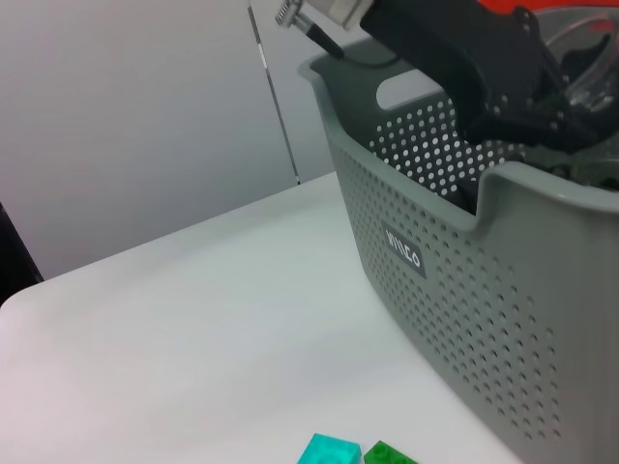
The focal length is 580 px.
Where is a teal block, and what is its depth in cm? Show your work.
Pixel: (325, 449)
Opposite edges: (306, 449), (360, 449)
Size in the image = 360 - 306 = 54 px
True size ~ 3.4 cm
Depth = focal length * true size / size in the image = 580 * 3.4 / 54 = 36.5 cm
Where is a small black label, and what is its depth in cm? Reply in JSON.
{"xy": [404, 248], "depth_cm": 35.2}
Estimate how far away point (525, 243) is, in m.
0.226
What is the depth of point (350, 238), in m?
0.589
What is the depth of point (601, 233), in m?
0.186
